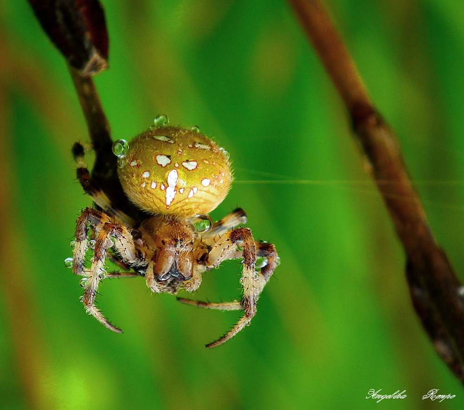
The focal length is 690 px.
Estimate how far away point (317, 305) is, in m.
0.10
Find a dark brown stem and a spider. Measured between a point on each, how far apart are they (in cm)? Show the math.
Dark brown stem: at (99, 142), depth ≈ 6.2 cm
Spider: at (168, 221), depth ≈ 6.9 cm
Difference across the image ≈ 0.9 cm
Depth difference = 6.9 - 6.2 = 0.7 cm
Distance = √(difference across the image² + depth difference²) = √(0.9² + 0.7²) = 1.1 cm
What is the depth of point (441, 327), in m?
0.06
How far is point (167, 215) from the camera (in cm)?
7.0
